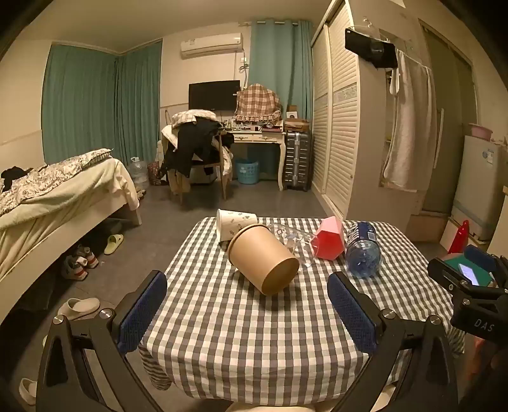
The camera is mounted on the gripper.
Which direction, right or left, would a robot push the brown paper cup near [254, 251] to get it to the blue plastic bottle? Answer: right
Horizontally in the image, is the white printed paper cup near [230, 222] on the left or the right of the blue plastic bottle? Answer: left
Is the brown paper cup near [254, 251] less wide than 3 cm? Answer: No
